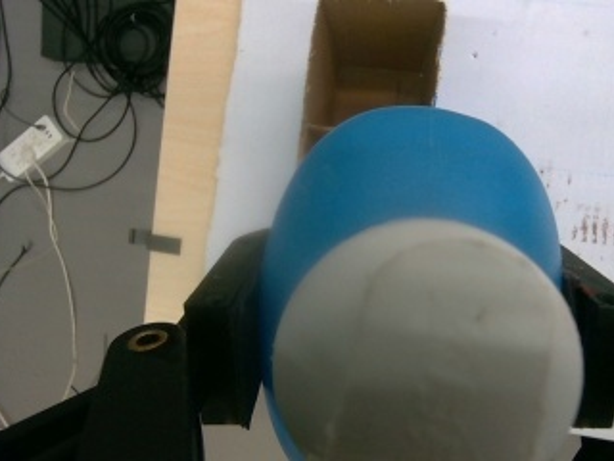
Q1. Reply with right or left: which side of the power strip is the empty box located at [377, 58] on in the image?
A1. right

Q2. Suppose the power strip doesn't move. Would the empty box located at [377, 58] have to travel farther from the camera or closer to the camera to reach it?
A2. farther

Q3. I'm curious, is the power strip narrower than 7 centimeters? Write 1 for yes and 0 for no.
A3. 0

